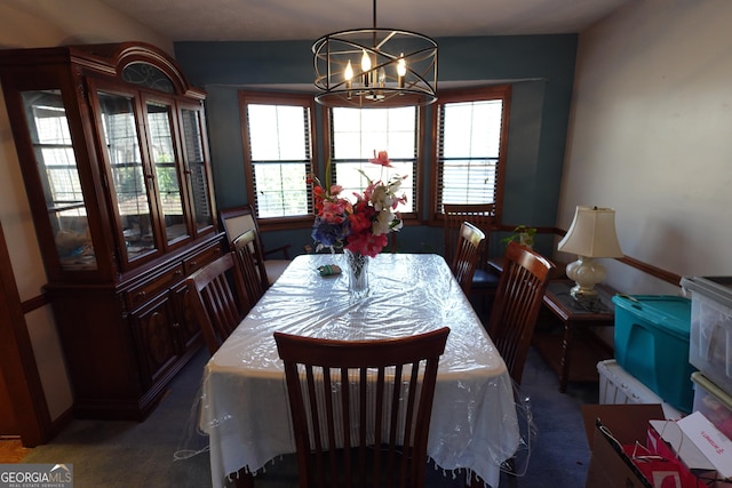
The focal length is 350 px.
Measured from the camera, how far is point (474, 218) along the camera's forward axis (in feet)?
10.9

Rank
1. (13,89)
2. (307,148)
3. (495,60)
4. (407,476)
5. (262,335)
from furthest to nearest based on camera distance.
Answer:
(307,148), (495,60), (13,89), (262,335), (407,476)

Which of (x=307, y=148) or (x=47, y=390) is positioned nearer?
(x=47, y=390)

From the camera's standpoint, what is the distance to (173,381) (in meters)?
2.40

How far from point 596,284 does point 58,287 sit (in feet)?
11.0

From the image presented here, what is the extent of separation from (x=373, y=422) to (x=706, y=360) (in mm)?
1238

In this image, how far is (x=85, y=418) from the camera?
6.78 ft

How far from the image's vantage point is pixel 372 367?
87 cm

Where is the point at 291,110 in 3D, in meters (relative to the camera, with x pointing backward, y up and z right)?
(-3.46, 1.32, -0.74)

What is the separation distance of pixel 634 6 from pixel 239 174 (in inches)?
130

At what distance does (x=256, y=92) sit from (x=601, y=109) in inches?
114

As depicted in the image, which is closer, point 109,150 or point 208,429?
point 208,429

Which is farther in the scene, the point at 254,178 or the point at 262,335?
the point at 254,178

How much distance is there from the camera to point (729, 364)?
1.18 m

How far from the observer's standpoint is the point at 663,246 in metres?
2.10

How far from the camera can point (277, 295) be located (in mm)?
1820

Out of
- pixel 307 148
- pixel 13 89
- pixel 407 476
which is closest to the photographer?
pixel 407 476

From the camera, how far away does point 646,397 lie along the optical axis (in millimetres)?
1707

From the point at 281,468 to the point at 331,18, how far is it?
291 cm

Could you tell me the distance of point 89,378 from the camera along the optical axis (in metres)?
2.03

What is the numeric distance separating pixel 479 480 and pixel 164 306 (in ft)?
6.72

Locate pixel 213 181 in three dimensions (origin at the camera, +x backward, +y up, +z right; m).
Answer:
(-3.20, 0.57, -1.39)

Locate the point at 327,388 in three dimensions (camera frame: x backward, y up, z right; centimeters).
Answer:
(-94, -38, -10)
